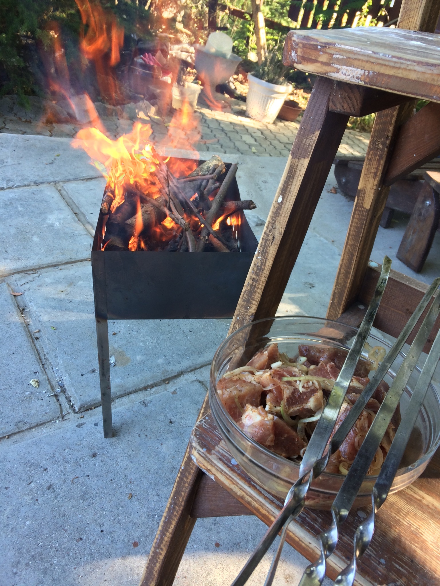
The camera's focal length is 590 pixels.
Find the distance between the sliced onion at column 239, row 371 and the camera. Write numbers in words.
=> Seventy-five centimetres.
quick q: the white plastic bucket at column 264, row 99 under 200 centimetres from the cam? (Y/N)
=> N.
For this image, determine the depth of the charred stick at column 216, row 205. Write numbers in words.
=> One hundred thirty-two centimetres.
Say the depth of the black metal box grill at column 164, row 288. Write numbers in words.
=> One hundred twelve centimetres.
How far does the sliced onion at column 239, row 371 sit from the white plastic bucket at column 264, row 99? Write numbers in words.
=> Three hundred twenty-three centimetres.
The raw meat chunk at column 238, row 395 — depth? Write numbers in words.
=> Sixty-nine centimetres.
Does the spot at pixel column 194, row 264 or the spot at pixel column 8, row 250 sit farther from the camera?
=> The spot at pixel column 8, row 250.
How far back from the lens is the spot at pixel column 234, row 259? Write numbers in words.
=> One hundred thirteen centimetres.
